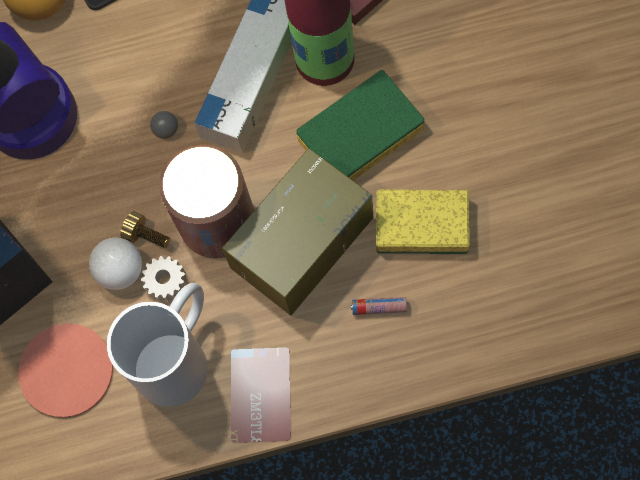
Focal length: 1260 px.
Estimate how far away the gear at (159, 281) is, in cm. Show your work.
Actual span ~ 3.9 cm
Opposite edges: (148, 293), (178, 263)
Span in pixels = sqrt((178 - 148)**2 + (293 - 263)**2) = 42 px
Depth = focal length * actual span / span in pixels = 1260 * 3.9 / 42 = 117.0 cm
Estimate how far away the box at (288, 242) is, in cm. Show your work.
Actual span ~ 13.2 cm
Opposite edges: (253, 286), (345, 175)
Span in pixels = sqrt((345 - 253)**2 + (286 - 175)**2) = 144 px
Depth = focal length * actual span / span in pixels = 1260 * 13.2 / 144 = 115.5 cm
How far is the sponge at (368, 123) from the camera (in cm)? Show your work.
Actual span ~ 10.0 cm
Opposite edges: (322, 157), (405, 97)
Span in pixels = sqrt((405 - 322)**2 + (157 - 97)**2) = 102 px
Depth = focal length * actual span / span in pixels = 1260 * 10.0 / 102 = 123.5 cm
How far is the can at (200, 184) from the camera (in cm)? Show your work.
Actual span ~ 9.1 cm
Opposite edges: (183, 149), (228, 238)
Span in pixels = sqrt((228 - 183)**2 + (238 - 149)**2) = 100 px
Depth = focal length * actual span / span in pixels = 1260 * 9.1 / 100 = 114.7 cm
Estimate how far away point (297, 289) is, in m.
1.131
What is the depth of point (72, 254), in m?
1.207
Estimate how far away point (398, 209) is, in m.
1.175
